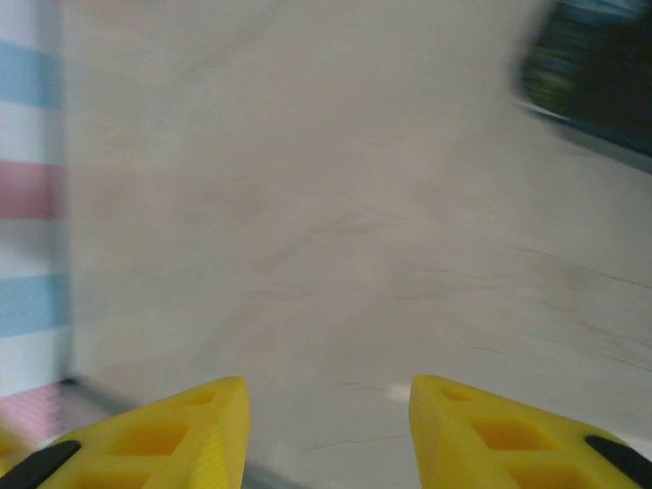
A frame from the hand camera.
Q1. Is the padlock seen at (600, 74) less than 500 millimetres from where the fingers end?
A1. yes

